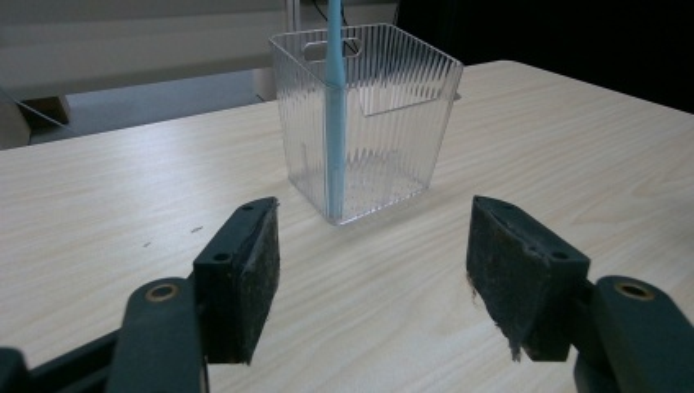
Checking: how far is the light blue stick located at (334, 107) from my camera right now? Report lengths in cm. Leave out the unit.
20.5

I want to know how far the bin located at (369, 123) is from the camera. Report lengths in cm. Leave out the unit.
22.2

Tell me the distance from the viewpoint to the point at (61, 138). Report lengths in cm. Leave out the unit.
181.2

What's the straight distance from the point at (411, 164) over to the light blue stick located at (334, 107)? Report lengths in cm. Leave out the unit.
9.2

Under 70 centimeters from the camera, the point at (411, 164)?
yes

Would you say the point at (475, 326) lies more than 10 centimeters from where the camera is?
yes

